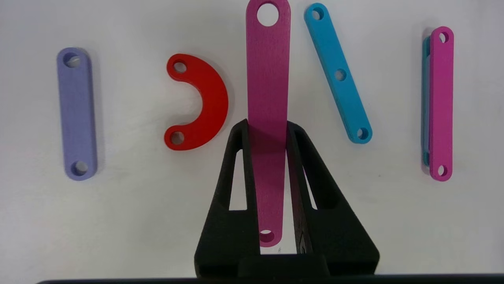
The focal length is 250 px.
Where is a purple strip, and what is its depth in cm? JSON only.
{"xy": [76, 113], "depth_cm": 16.7}
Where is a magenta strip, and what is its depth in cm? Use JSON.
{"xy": [268, 79], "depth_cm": 11.2}
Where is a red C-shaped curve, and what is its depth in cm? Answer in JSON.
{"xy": [215, 102], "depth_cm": 18.5}
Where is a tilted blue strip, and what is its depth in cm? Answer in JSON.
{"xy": [338, 73], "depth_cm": 20.6}
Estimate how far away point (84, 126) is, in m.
0.168
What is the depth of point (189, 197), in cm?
18.7
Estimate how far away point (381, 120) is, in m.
0.217
